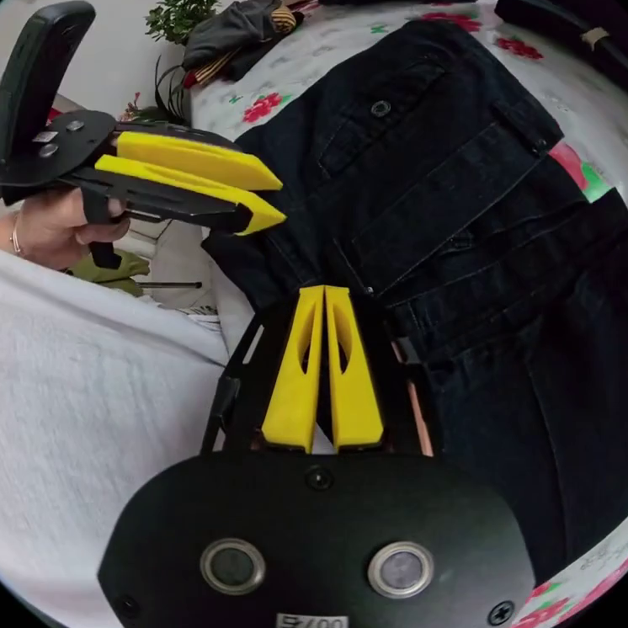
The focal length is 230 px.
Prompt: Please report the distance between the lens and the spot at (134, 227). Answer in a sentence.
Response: From the viewpoint of this photo, the spot at (134, 227) is 174.9 cm away.

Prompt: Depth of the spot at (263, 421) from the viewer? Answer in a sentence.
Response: From the lens, the spot at (263, 421) is about 6.5 cm away.

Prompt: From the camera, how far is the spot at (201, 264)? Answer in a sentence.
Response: The scene depth at the spot at (201, 264) is 165.8 cm.

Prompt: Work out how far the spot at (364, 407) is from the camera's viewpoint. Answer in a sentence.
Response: The spot at (364, 407) appears at a camera distance of 6.8 cm.

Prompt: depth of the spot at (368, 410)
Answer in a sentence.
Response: The distance from the camera to the spot at (368, 410) is 6.7 cm.

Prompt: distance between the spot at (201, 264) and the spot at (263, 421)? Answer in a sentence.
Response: Taking depth into account, the spot at (201, 264) and the spot at (263, 421) are 184.8 cm apart.

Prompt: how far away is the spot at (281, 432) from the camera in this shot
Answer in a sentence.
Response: In this image, the depth of the spot at (281, 432) is roughly 6.3 cm.

